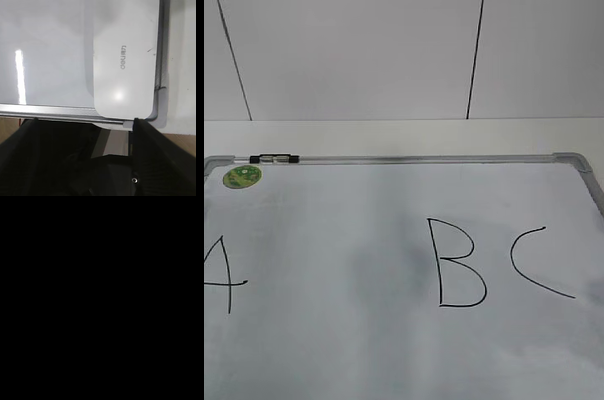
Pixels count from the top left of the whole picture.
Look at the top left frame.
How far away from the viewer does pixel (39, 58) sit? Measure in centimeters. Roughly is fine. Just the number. 25
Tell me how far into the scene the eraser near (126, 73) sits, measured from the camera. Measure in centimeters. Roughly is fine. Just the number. 20
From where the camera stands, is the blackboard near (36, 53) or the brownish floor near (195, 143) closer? blackboard
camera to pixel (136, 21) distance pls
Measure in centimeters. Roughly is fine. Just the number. 19
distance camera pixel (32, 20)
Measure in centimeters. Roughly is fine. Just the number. 24
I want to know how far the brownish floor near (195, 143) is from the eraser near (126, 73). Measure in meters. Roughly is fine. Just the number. 0.95
